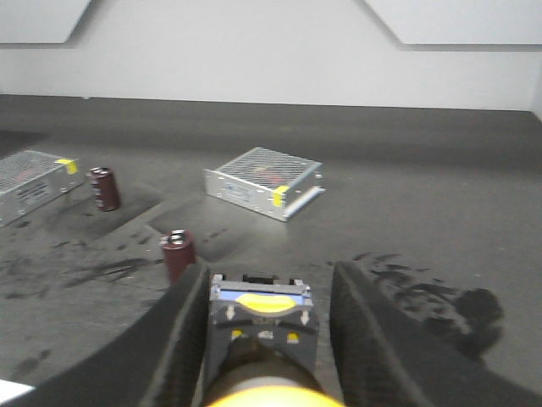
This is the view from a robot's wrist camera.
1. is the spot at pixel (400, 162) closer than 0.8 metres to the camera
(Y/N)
Y
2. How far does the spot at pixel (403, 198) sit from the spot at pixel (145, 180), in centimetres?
Somewhere around 36.6 centimetres.
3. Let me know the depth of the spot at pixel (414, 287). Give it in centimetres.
The camera is 40.2 centimetres from the spot at pixel (414, 287).
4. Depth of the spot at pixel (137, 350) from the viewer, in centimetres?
7.5 centimetres or so.
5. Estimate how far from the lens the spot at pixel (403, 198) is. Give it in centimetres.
Approximately 55.0 centimetres.
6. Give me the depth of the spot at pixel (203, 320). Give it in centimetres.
Maybe 10.5 centimetres.
